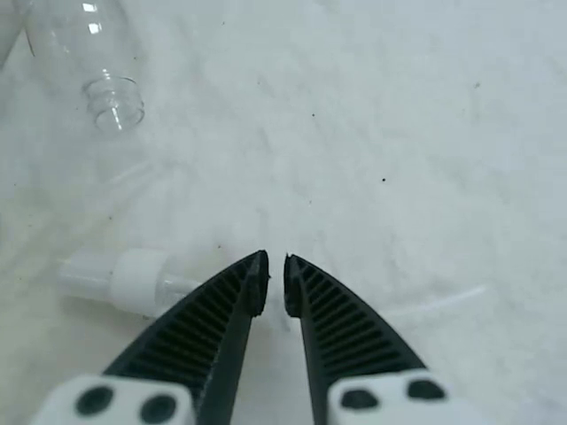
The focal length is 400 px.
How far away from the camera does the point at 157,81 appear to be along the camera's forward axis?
173 millimetres

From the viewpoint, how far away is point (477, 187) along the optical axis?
15.7 cm

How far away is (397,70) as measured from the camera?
0.550 feet

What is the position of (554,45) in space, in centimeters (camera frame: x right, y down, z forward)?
(10.9, -7.0, 16.6)

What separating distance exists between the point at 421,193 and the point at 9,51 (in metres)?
0.190

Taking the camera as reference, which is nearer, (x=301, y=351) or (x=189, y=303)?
(x=189, y=303)

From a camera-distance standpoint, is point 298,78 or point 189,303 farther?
point 298,78

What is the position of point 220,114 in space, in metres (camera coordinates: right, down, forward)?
(-0.030, -0.041, 0.168)

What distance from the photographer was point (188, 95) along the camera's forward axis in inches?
6.71

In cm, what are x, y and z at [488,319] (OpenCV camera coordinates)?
(7.3, 3.9, 14.8)

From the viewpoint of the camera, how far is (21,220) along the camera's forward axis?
163mm

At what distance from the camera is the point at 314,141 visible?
0.164 m

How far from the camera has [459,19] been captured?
0.558 ft

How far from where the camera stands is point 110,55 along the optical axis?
176 mm

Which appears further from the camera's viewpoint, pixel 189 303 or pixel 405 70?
pixel 405 70

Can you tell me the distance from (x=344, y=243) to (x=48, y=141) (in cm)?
13.1

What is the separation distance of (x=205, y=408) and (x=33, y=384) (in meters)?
0.114

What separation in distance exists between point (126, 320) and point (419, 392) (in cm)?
11.9

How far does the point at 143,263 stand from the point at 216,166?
0.049m

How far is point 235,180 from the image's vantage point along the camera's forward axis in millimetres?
163

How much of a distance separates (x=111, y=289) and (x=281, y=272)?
0.060m
